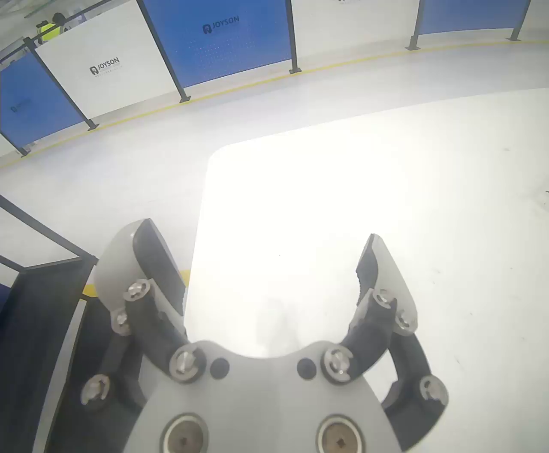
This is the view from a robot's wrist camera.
**How far back from the lens is the point at [91, 80]? (in feet)**
7.9

**3 feet — is the point at [201, 135] closer than that to the camera? (Y/N)**
N

**Tell me how far it is between the point at [201, 135] and the point at [325, 34]. (in feet)**
6.3

**what is distance of the point at [273, 145] to the camera
(in feet)**
1.4

